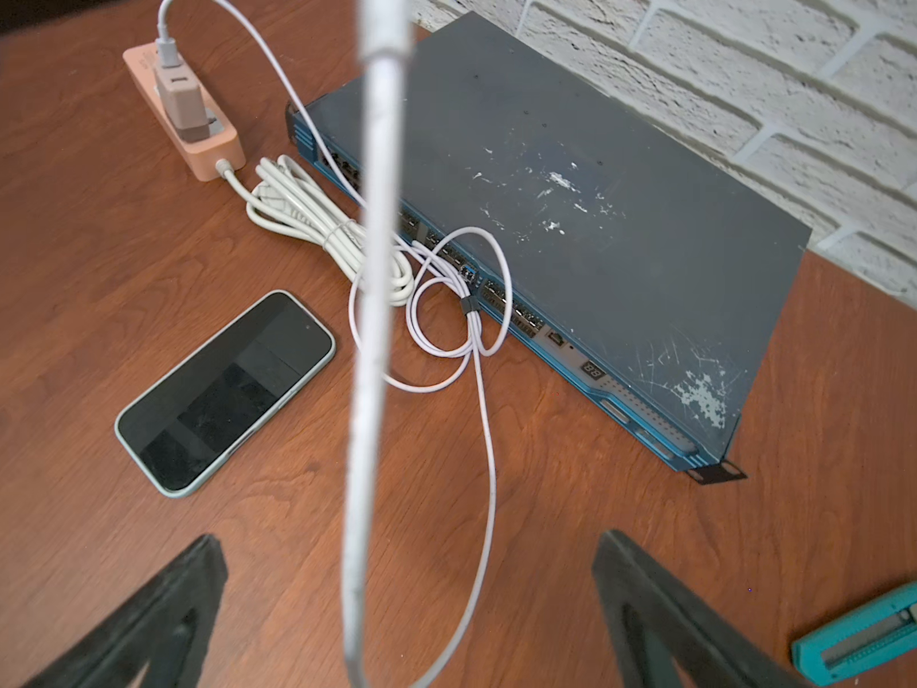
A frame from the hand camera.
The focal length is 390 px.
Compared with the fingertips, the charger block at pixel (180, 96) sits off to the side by nineteen centimetres left.
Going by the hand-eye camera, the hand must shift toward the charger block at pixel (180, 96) up.
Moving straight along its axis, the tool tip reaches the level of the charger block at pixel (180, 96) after thirty centimetres.
